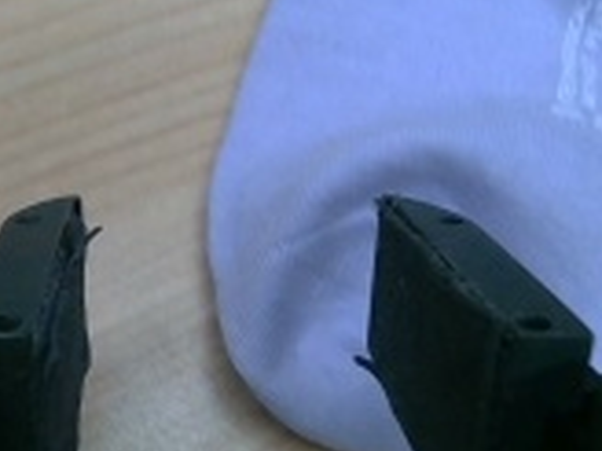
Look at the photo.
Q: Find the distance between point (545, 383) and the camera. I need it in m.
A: 0.076 metres.
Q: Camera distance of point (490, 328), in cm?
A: 7.7 centimetres.
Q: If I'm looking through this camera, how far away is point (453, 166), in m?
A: 0.139 metres.
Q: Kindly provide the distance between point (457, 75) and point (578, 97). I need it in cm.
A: 2.4 centimetres.
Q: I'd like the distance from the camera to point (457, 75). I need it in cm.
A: 16.2 centimetres.
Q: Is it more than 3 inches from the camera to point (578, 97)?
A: Yes.
